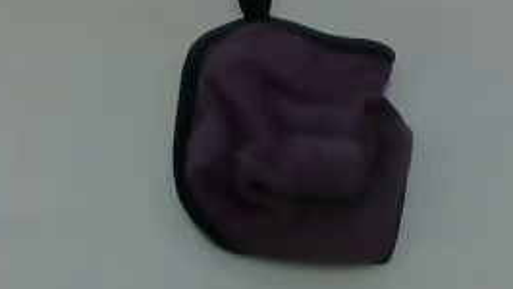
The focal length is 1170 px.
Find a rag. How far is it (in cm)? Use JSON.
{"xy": [294, 153], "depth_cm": 55.7}
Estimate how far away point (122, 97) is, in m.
0.61
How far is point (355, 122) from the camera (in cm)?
57.0
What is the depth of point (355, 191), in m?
0.55
